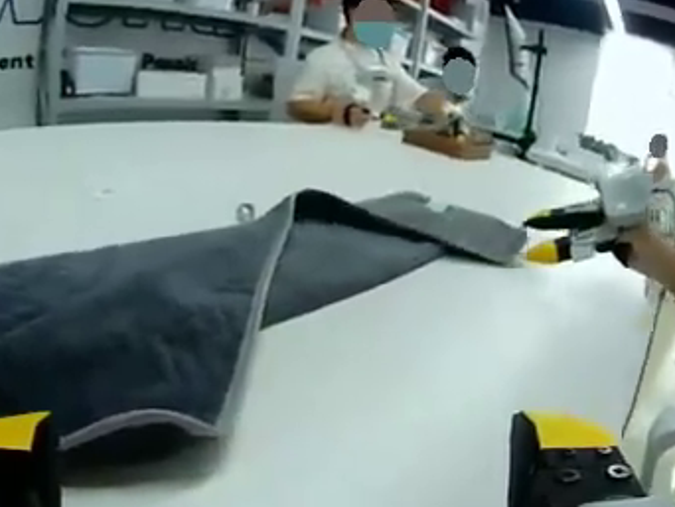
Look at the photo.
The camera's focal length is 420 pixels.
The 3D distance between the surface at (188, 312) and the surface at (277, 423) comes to 10.3 centimeters.
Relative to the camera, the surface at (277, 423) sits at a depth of 21.5 centimeters.
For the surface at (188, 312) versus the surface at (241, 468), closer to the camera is the surface at (241, 468).
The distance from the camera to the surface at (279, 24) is 241.4 centimeters.
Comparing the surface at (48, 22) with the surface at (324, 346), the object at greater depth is the surface at (48, 22).
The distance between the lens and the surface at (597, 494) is 7.3 centimeters.
